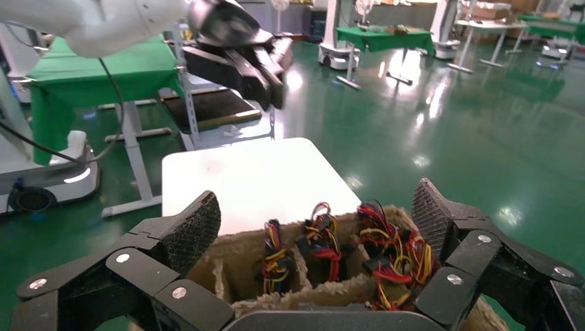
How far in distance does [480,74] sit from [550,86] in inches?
34.93

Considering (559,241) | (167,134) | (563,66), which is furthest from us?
(563,66)

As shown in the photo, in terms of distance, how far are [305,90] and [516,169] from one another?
2286 mm

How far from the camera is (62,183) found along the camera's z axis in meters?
1.737

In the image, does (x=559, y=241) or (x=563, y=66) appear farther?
(x=563, y=66)

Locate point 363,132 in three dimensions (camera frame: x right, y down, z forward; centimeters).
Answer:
(64.3, -33.5, 280.2)

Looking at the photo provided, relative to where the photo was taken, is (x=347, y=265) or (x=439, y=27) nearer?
(x=347, y=265)

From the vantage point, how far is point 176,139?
252.5 centimetres

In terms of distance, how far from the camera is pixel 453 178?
7.411 feet

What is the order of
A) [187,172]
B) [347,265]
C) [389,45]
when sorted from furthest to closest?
1. [389,45]
2. [187,172]
3. [347,265]

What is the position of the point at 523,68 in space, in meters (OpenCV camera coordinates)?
(3.730, -1.636, 4.865)

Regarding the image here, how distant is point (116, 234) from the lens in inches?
64.92

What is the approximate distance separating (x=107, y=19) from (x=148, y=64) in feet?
3.356

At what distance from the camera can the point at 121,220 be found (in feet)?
5.681

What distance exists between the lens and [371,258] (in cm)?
42.4

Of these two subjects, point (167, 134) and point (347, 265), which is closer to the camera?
point (347, 265)

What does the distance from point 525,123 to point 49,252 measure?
411.6 centimetres

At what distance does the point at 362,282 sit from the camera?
0.410m

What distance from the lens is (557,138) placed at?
2879 millimetres

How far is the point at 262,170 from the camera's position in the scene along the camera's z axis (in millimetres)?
1064

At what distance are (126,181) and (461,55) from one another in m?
5.622

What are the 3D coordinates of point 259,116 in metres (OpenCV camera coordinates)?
(-0.234, -0.344, 1.973)

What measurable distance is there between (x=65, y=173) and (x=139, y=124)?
32.69 inches
